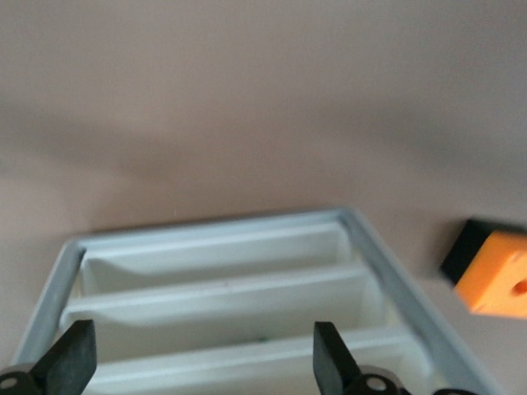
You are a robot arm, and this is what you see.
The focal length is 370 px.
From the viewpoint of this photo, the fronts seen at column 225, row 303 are 30.5 cm away.
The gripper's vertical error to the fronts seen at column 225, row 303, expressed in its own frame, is 3.4 cm down.
